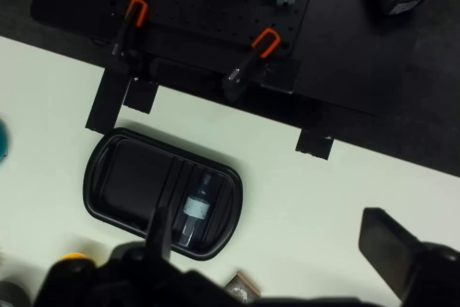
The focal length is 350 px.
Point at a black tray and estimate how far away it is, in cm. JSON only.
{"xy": [126, 180], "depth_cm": 59.6}
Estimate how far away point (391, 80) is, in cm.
51.1
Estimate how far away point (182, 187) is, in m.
0.575
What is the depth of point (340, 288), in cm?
53.5
